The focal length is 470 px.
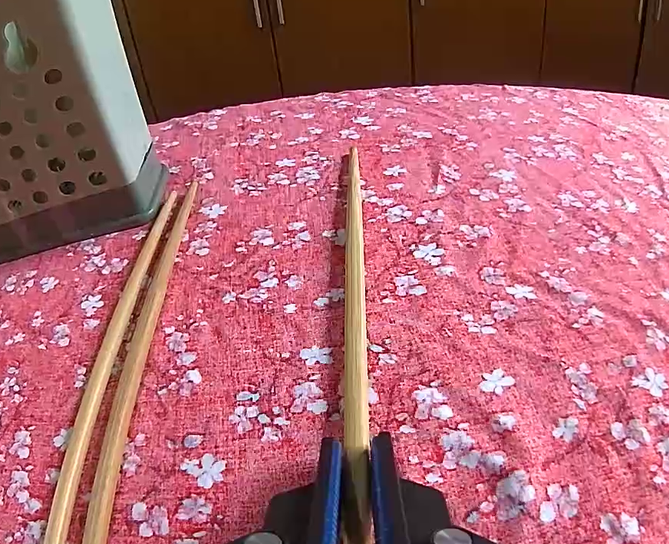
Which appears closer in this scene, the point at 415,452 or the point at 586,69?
the point at 415,452

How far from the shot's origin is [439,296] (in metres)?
0.172

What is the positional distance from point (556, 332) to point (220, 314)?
0.406 ft

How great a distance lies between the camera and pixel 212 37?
3.871 feet

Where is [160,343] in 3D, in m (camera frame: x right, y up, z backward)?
(-0.066, -0.025, -0.169)

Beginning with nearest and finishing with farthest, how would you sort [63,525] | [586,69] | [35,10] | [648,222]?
[63,525], [35,10], [648,222], [586,69]

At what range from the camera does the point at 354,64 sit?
128.8 centimetres

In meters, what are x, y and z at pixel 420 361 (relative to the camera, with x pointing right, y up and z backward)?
(0.028, -0.029, -0.150)

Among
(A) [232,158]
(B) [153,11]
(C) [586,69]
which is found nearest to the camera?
(A) [232,158]

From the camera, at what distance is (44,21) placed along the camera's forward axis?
151 millimetres

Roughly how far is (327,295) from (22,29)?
177 millimetres

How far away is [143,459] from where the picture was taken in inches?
5.23

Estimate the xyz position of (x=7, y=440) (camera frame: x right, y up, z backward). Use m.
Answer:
(-0.127, -0.059, -0.141)

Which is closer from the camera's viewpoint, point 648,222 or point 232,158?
point 648,222

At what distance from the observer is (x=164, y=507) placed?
12.1cm

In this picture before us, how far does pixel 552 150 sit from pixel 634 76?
60.74 inches

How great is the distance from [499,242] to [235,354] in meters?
0.116

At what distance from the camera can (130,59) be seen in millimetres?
1174

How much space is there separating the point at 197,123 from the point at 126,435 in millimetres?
239

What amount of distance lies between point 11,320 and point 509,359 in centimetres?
22.2

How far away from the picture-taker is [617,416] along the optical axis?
125 millimetres

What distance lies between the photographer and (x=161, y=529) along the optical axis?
11.5 cm

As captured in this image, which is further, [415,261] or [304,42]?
[304,42]
